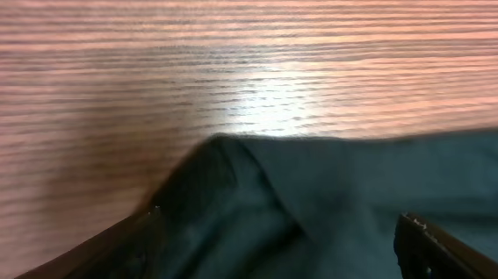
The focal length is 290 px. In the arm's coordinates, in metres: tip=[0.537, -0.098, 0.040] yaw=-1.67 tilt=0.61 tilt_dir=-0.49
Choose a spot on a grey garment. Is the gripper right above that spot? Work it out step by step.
Grey garment: pixel (282, 208)
Spot straight below the gripper: (258, 202)
Gap right in the image ≈ 0.011 m
Gap up in the image ≈ -0.003 m
Image right, in the arm's axes = (cos(yaw), sin(yaw)) = (cos(-1.67), sin(-1.67)) = (-0.099, -0.995)
Image up, in the arm's axes = (-sin(yaw), cos(yaw)) = (0.995, -0.099)
Move = gap right × image right + gap up × image up = 0.011 × (-0.099, -0.995) + (-0.003) × (0.995, -0.099) = (-0.004, -0.011) m
Target = tip + move = (0.537, -0.098) + (-0.004, -0.011) = (0.533, -0.109) m
Distance to move = √((-0.004)² + (-0.011)²) = 0.012 m
Lined up (within 0.02 m)? 0.012 < 0.02, so yes
